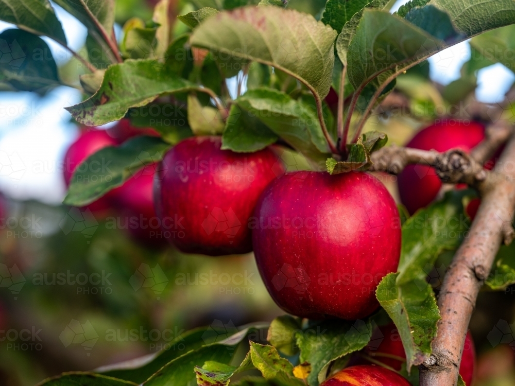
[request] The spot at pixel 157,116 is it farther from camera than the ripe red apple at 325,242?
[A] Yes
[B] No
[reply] [A] Yes
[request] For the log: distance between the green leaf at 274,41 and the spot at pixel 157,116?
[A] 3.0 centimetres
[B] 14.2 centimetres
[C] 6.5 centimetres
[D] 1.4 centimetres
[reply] [B] 14.2 centimetres
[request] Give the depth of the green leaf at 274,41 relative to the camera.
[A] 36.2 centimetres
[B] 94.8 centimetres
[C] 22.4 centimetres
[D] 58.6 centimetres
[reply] [A] 36.2 centimetres
